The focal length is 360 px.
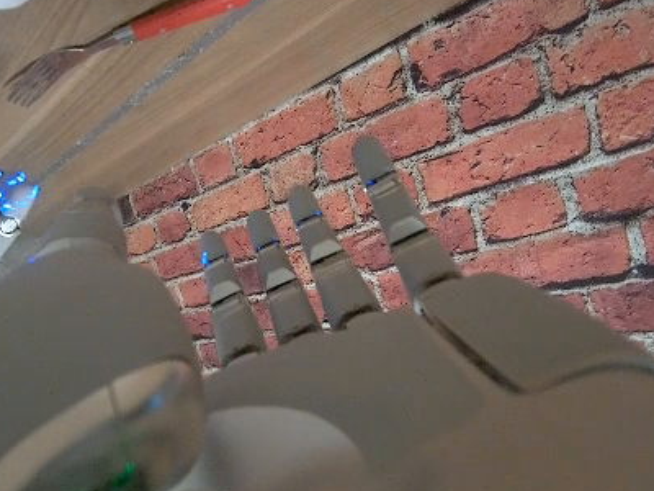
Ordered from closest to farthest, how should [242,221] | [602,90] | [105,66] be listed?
[105,66]
[602,90]
[242,221]

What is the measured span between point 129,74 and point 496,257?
485 millimetres

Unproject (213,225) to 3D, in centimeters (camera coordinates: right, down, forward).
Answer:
(-22.3, -3.6, 67.6)

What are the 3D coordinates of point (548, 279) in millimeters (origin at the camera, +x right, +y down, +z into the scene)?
(274, 40, 522)

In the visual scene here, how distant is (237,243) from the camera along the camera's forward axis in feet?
2.184

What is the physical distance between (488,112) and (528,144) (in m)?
0.060

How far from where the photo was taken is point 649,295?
19.57 inches

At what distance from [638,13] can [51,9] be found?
0.550m

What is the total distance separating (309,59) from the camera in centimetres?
45.3

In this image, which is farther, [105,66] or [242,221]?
[242,221]

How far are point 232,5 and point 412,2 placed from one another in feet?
0.813

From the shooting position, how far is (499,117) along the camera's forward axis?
500 mm

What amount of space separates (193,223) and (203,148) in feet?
0.463

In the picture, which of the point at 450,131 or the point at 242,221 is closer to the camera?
the point at 450,131

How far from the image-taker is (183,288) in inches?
29.11

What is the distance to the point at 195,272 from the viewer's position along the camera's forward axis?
2.351ft

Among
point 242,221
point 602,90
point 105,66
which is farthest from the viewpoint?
point 242,221

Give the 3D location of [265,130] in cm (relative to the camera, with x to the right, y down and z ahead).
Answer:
(-10.5, -17.5, 59.7)

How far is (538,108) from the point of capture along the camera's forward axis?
1.603ft

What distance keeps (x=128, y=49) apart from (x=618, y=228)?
550 mm

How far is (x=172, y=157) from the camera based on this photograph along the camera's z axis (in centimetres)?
60.7

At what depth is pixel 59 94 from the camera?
0.288 meters
